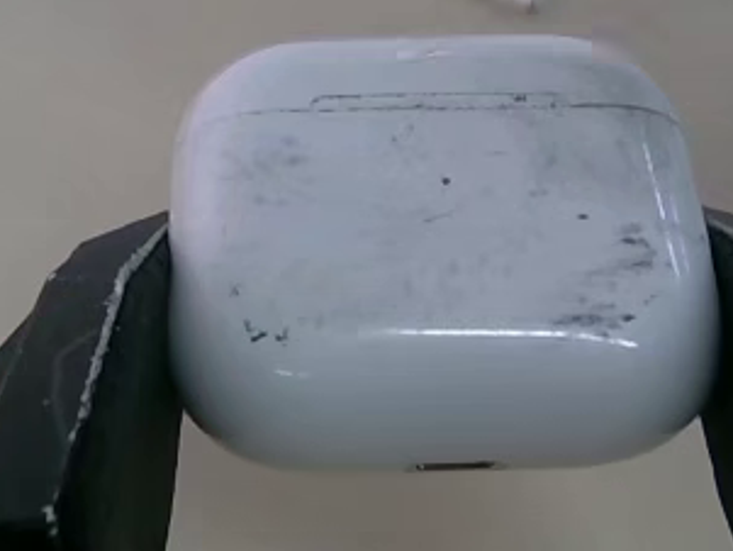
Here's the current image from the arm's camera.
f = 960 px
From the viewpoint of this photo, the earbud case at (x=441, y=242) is 0.09 m away.
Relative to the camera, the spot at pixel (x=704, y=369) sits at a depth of 0.09 m.
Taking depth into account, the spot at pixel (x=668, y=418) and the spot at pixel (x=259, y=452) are 0.04 m apart.
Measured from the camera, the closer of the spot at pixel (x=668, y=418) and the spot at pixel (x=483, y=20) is the spot at pixel (x=668, y=418).
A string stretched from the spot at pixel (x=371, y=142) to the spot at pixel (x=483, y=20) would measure 0.17 m.
